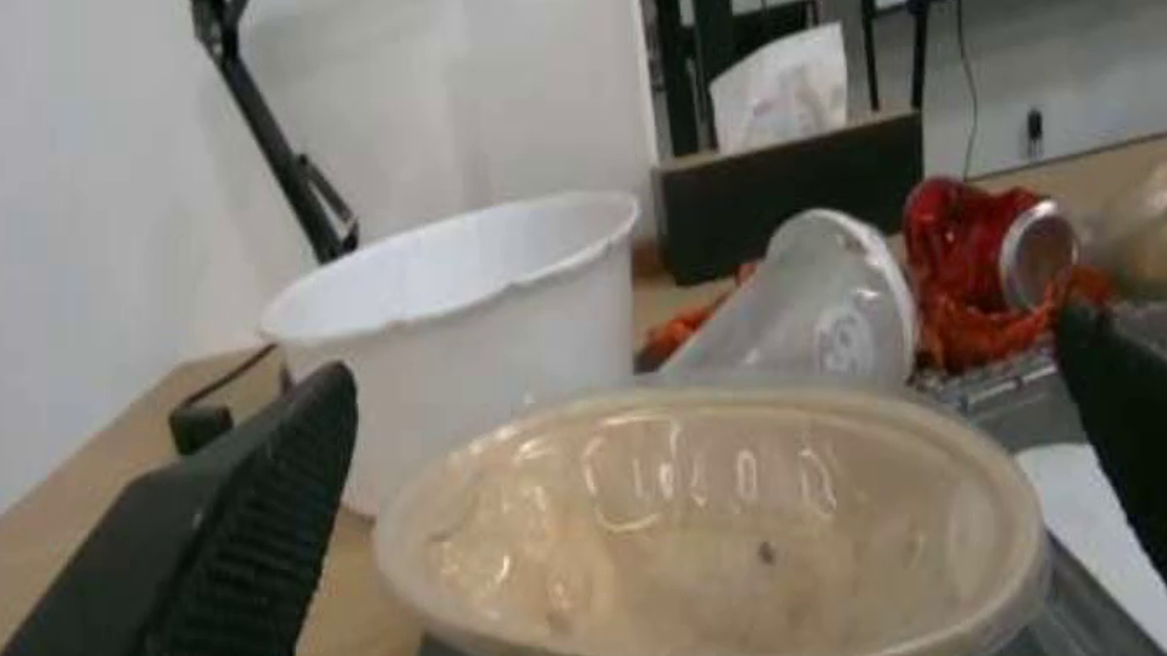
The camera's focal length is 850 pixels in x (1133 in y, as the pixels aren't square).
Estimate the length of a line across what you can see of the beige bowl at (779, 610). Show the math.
Real span ≈ 15.8 cm
Opposite edges: (414, 610), (1034, 610)
Apparent span = 1034 − 414 = 620 px
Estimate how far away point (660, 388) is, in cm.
33.5
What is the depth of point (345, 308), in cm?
55.5
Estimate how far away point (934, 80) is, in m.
2.87
